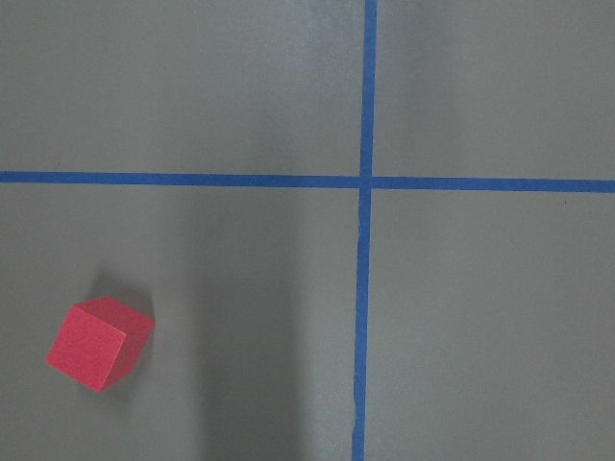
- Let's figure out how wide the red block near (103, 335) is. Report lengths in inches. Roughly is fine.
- about 3 inches
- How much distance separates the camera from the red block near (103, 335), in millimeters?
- about 336 millimeters
